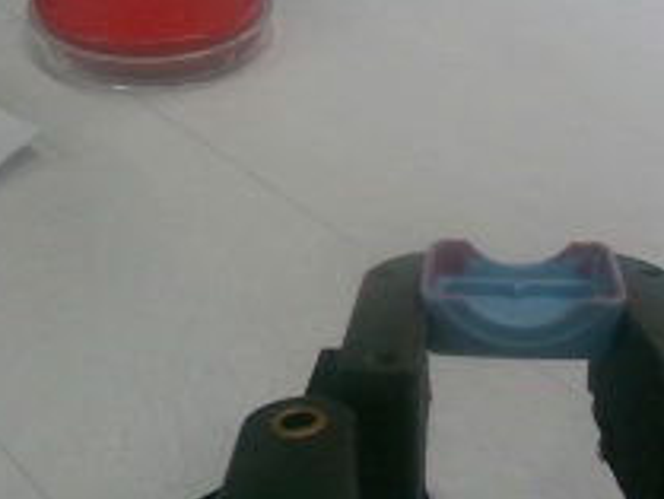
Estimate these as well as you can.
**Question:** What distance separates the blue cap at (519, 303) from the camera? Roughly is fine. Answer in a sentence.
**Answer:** From the lens, the blue cap at (519, 303) is about 77 mm away.

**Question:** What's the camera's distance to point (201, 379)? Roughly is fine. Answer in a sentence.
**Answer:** Looking through the camera, point (201, 379) is about 161 mm away.

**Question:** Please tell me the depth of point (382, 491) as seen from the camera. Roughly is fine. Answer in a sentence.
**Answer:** The camera is separated from point (382, 491) by 66 mm.

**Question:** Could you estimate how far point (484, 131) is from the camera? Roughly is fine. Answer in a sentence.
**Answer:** Point (484, 131) appears at a camera distance of 226 mm.

